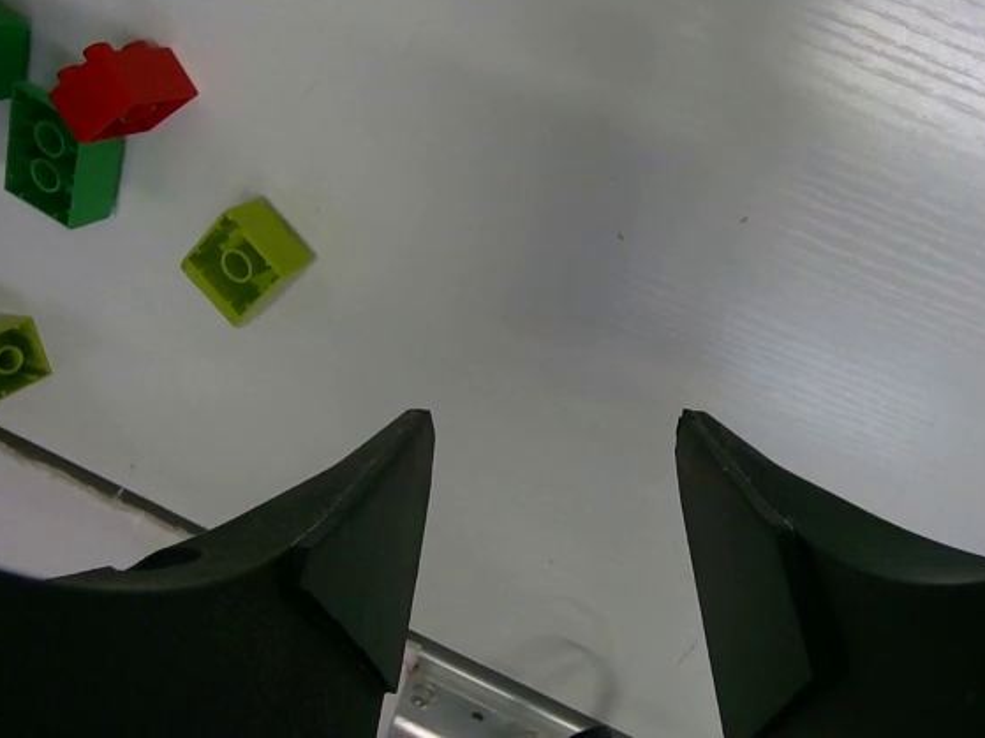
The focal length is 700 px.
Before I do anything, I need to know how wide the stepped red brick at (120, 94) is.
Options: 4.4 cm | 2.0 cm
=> 4.4 cm
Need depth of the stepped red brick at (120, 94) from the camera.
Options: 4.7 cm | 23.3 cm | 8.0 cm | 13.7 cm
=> 23.3 cm
